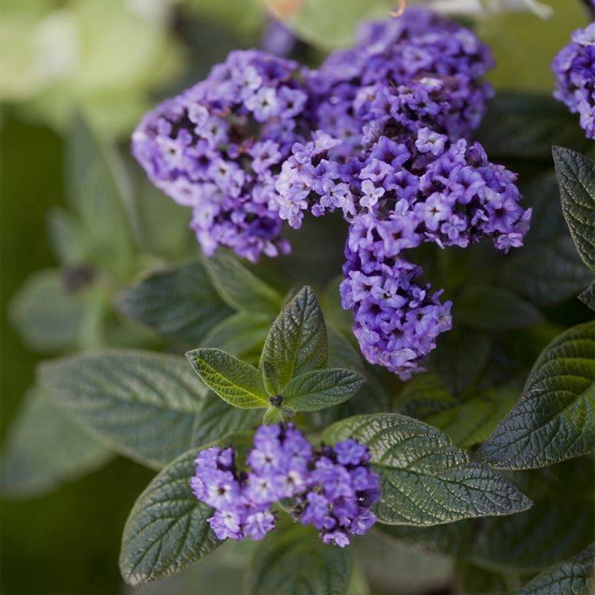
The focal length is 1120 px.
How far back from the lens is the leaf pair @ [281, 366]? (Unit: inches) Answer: 9.1 in
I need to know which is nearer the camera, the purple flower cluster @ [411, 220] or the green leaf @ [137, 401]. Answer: the purple flower cluster
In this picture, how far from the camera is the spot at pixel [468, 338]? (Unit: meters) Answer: 0.262 m
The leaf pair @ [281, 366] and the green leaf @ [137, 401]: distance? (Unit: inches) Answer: 2.0 in
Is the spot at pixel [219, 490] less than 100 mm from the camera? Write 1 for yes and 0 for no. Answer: 0
